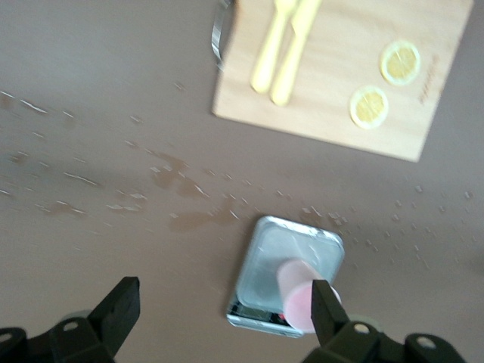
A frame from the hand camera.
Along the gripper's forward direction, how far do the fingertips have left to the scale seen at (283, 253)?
~28.6 centimetres
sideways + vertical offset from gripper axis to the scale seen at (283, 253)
Right: 7.1 centimetres; down: 7.0 centimetres
